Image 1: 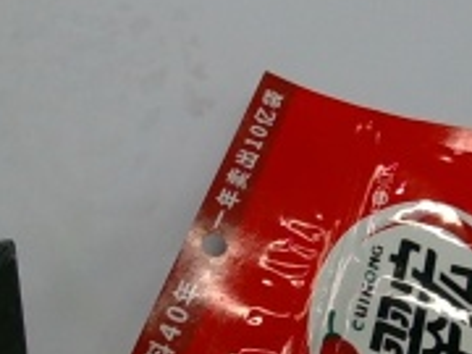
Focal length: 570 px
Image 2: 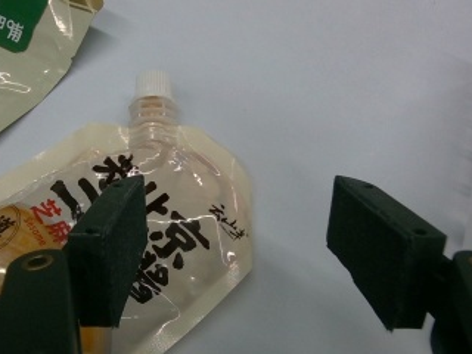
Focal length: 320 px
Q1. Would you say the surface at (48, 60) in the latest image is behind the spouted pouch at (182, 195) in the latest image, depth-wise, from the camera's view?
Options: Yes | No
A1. Yes

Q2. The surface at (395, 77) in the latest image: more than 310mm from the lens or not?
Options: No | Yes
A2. No

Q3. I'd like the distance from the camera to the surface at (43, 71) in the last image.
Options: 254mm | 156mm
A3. 156mm

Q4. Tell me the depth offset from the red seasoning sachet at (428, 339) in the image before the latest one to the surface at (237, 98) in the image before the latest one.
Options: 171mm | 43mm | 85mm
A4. 85mm

